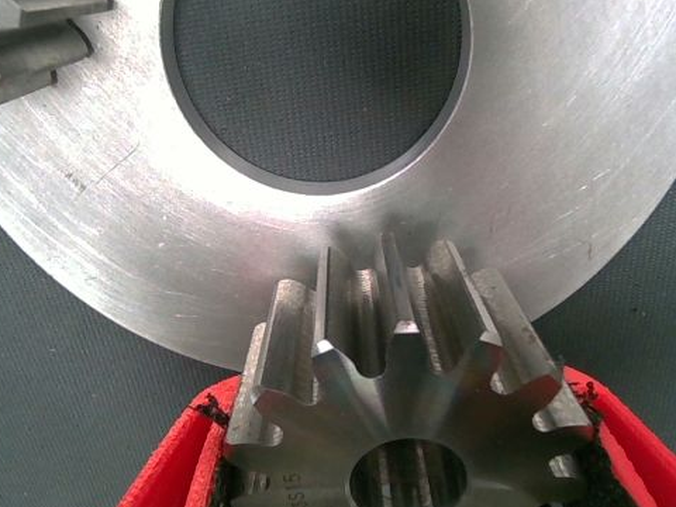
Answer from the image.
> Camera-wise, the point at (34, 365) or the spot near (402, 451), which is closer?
spot near (402, 451)
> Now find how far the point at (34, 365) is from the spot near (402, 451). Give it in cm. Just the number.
9.3
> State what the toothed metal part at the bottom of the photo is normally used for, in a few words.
transmitting rotation in machinery
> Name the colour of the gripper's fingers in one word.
Red
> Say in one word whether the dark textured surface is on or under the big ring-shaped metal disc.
Under
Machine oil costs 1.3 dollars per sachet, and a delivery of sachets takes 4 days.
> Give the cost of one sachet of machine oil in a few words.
1.3 dollars
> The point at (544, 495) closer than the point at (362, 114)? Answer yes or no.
Yes.
